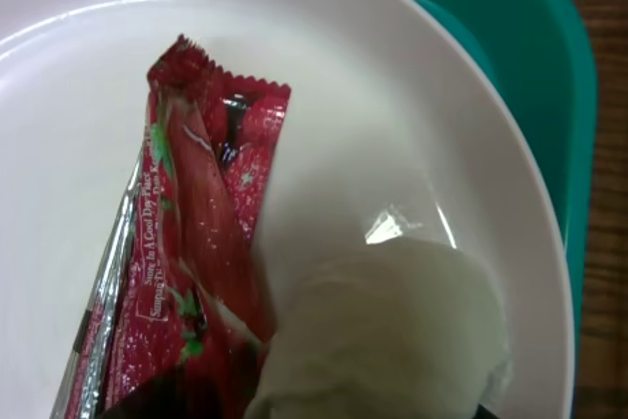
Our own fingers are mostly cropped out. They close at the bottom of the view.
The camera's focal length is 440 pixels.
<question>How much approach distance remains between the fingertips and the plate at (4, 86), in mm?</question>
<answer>Around 45mm to go.</answer>
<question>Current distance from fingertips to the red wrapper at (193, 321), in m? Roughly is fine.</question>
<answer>approx 0.03m</answer>
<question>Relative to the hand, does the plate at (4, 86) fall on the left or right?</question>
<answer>Left, that's it.</answer>
